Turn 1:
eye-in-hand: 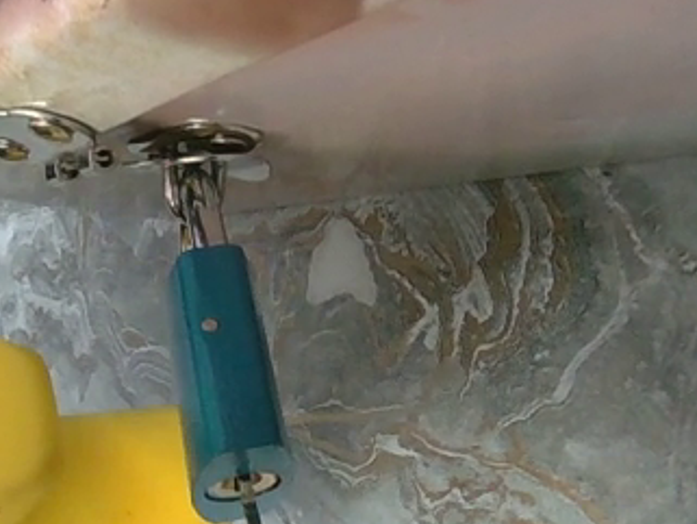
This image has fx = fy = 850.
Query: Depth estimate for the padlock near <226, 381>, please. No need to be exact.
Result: 84 millimetres
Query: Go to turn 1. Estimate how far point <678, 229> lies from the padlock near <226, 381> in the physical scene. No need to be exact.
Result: 66 millimetres
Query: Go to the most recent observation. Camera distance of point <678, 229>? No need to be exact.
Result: 117 millimetres
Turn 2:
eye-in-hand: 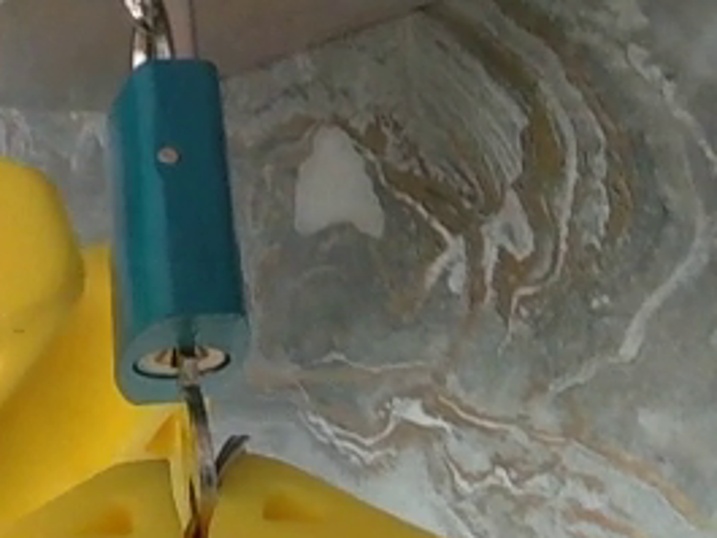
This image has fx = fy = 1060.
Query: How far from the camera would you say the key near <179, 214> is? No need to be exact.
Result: 86 millimetres
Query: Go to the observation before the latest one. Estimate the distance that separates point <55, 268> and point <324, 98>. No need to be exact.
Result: 228 millimetres
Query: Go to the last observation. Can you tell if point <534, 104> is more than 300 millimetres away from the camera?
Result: no
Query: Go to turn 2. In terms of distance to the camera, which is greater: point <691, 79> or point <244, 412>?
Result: point <244, 412>
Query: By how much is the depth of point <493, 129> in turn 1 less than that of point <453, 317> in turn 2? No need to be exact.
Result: 49 millimetres
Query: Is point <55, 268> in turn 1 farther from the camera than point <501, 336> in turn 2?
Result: yes
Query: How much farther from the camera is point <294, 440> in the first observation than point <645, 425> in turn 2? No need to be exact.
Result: 45 millimetres
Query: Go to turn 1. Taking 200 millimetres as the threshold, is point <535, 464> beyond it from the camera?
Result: no
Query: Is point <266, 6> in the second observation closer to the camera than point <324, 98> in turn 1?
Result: no
